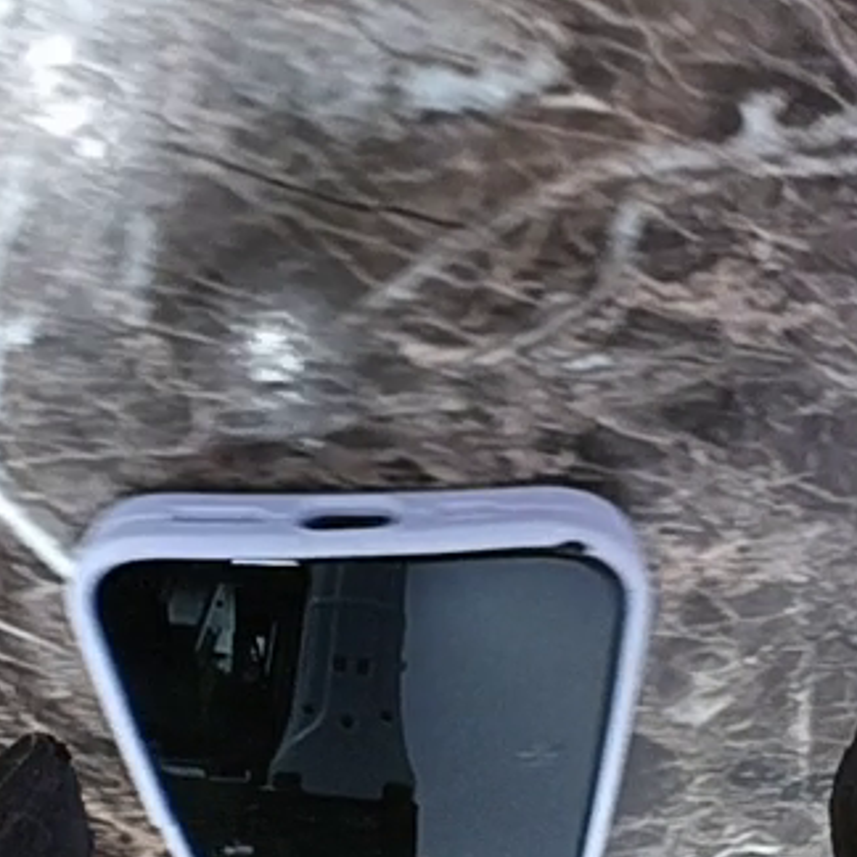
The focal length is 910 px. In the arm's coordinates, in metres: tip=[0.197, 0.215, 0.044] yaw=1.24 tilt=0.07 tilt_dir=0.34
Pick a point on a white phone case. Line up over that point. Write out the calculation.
White phone case: pixel (435, 522)
Where the gripper would land: (452, 617)
Error right in the image ~ -0.001 m
Error up in the image ~ 0.016 m
Image right, in the arm's axes = (cos(yaw), sin(yaw)) = (cos(1.24), sin(1.24)) = (0.325, 0.946)
Image up, in the arm's axes = (-sin(yaw), cos(yaw)) = (-0.946, 0.325)
Move = error right * image right + error up * image up = -0.001 * (0.325, 0.946) + 0.016 * (-0.946, 0.325) = (-0.015, 0.004) m
New position = tip + move = (0.197, 0.215) + (-0.015, 0.004) = (0.182, 0.219) m
Distance to move = sqrt((-0.015)**2 + 0.004**2) = 0.016 m
Lined up before moving (within 0.02 m)? 0.016 < 0.02, so yes
